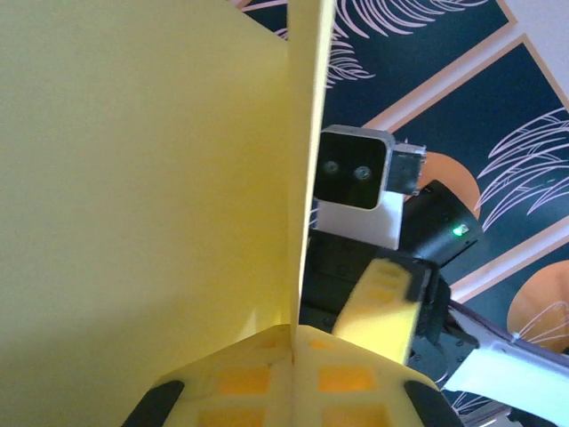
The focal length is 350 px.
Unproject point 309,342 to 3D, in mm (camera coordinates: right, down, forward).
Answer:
(6, 29, 80)

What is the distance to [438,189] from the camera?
0.262 meters

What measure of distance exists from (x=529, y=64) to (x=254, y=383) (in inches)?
26.44

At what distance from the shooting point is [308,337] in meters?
0.082

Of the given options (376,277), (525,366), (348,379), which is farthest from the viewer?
(525,366)

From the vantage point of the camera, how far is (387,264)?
0.172 metres

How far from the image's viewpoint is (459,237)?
9.92 inches

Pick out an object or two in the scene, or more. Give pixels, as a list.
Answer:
- paper [133, 178]

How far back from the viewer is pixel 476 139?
581 mm

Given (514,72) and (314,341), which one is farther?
(514,72)

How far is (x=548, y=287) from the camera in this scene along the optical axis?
0.592 m

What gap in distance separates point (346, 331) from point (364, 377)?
6.1 cm

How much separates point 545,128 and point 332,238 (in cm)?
53.8

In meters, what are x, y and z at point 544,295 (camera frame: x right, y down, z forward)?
(0.448, 0.137, 0.595)

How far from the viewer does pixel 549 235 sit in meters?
0.571

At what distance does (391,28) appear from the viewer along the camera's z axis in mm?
608

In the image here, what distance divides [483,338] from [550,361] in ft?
0.192

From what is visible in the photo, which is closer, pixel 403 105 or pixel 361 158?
pixel 361 158
